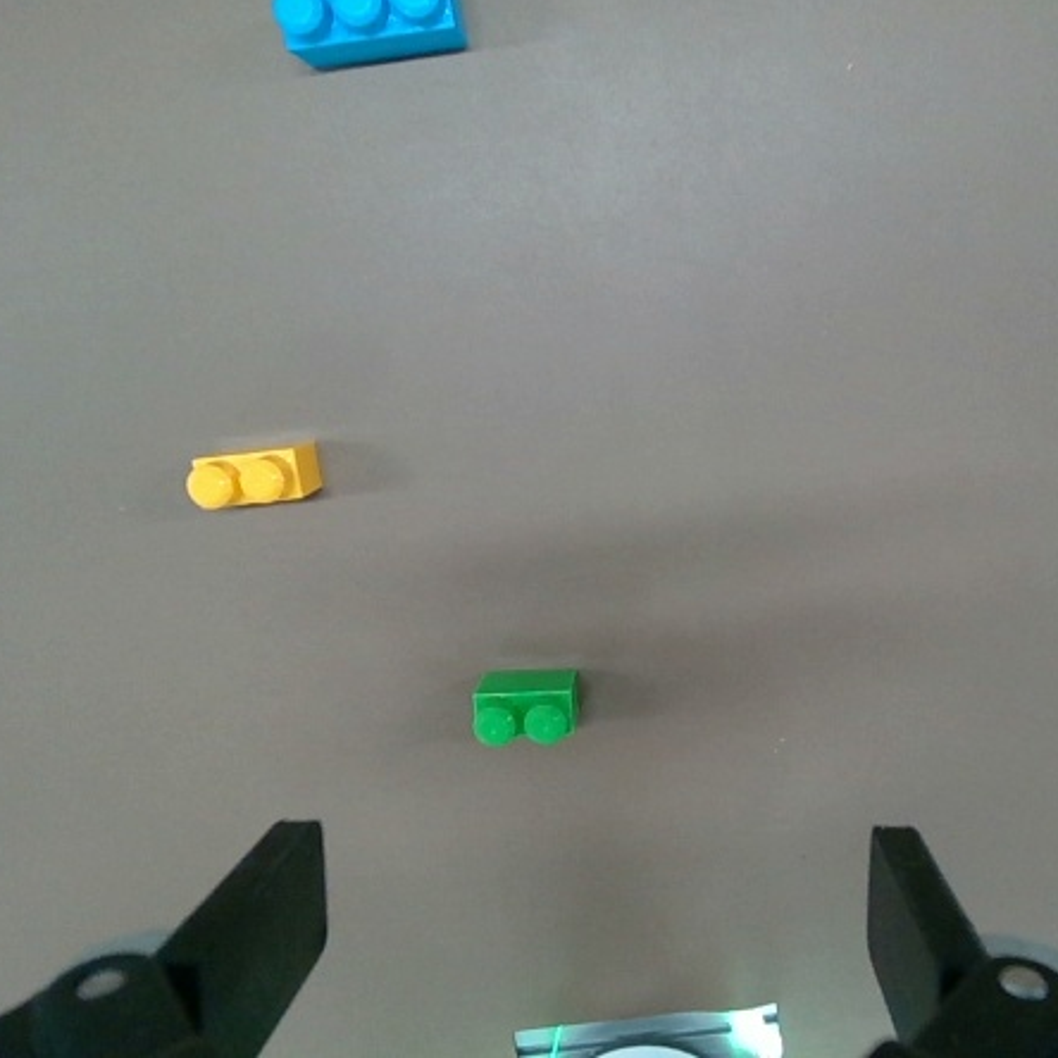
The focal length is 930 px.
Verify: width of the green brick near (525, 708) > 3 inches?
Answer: Nope.
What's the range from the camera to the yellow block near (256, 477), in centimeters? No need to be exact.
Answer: 54
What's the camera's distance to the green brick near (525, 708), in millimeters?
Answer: 578
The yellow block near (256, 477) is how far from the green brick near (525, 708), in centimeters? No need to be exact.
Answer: 21
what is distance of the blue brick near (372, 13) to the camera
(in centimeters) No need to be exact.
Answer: 50
